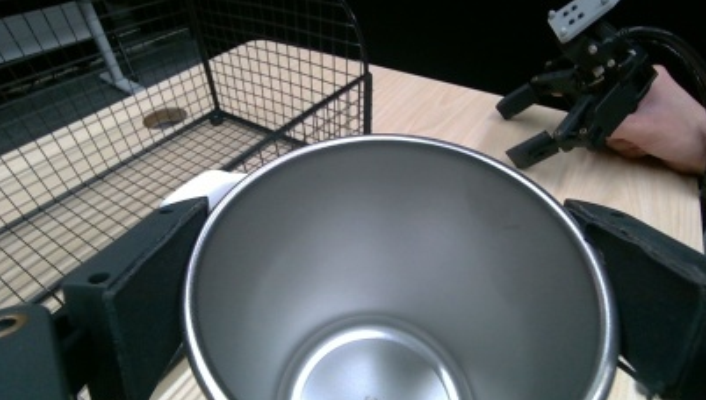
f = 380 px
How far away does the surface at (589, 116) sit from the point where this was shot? 31.1 cm
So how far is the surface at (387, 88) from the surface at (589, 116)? 24.6 cm
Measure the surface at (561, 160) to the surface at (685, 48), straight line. 12.6 cm
